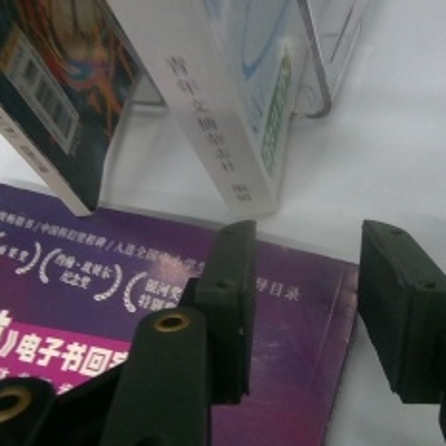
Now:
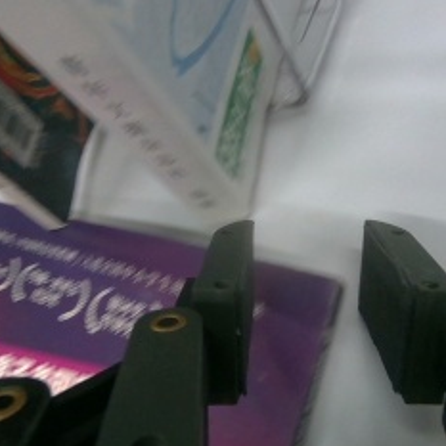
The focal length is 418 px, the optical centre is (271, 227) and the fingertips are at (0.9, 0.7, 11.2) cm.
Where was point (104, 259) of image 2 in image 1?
[137, 245]
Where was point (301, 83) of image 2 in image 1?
[327, 96]
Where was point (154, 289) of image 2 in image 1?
[192, 273]
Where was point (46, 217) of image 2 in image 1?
[79, 203]
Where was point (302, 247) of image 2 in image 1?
[326, 239]
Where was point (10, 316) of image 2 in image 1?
[36, 297]
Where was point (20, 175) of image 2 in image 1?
[61, 161]
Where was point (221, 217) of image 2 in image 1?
[254, 210]
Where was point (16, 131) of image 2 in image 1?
[61, 119]
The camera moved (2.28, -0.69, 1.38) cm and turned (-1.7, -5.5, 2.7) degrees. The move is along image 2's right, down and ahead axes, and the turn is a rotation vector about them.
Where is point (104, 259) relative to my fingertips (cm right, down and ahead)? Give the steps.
In image 1: (137, 245)
Lens distortion: small
Corrected for the turn = (137, 245) rotated by (1.7, 5.5, -2.7) degrees = (181, 237)
Shift in x = 181 - 104 = 77 px
Pixels from centre = 181 - 271 = -90 px
Depth = (focal length * move right - pixels from centre * move ahead) / shift = (418 * 2.28 - (-90) * 1.38) / 77 = (953.04 - (-124.2)) / 77 = 1077.24 / 77 = 14.0 cm
Right of the camera = (x - centre x) * depth / focal length = (104 - 271) * 14.0 / 418 = -5.6 cm
Down from the camera = (y - centre y) * depth / focal length = (259 - 227) * 14.0 / 418 = 1.1 cm
From the fingertips = (right, down, depth) - fingertips = (-5.6, 1.1, 14.0) - (0.9, 0.7, 11.2) = (-6.5, 0.4, 2.8) cm
Between the fingers? no
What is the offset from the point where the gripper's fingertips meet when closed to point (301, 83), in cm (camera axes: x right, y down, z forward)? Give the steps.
In image 1: (327, 96)
Lens distortion: small
Corrected for the turn = (327, 96) rotated by (1.7, 5.5, -2.7) degrees = (363, 76)
Shift in x = 363 - 301 = 62 px
Pixels from centre = 363 - 271 = 92 px
Depth = (focal length * move right - pixels from centre * move ahead) / shift = (418 * 2.28 - 92 * 1.38) / 62 = (953.04 - 126.96) / 62 = 826.08 / 62 = 13.3 cm
Right of the camera = (x - centre x) * depth / focal length = (301 - 271) * 13.3 / 418 = 1.0 cm
Down from the camera = (y - centre y) * depth / focal length = (83 - 227) * 13.3 / 418 = -4.6 cm
From the fingertips = (right, down, depth) - fingertips = (1.0, -4.6, 13.3) - (0.9, 0.7, 11.2) = (0.1, -5.3, 2.1) cm
Between the fingers? no
